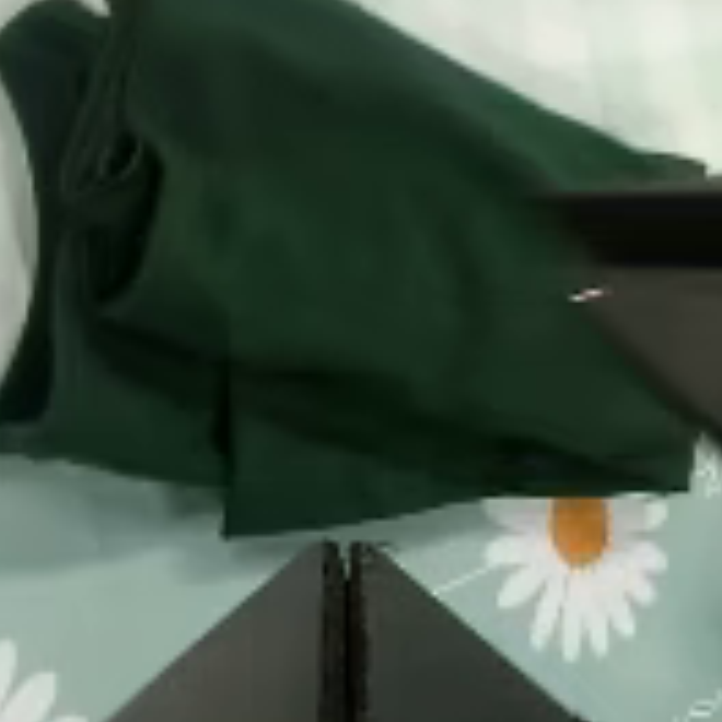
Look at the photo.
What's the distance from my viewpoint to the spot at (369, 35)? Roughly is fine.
Approximately 530 mm
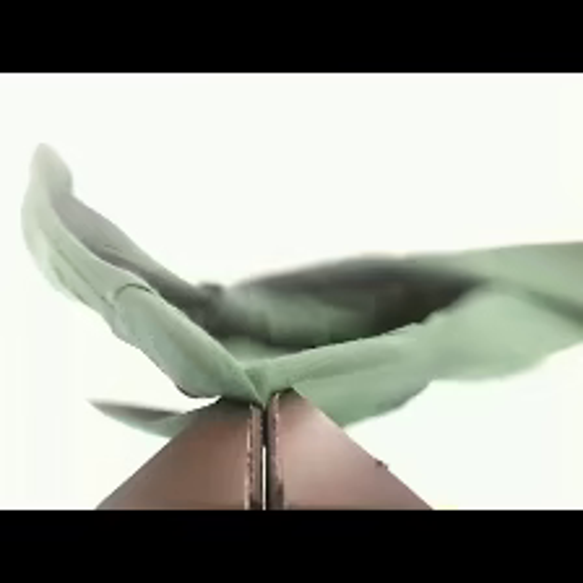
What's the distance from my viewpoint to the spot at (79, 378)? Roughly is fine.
Approximately 487 mm
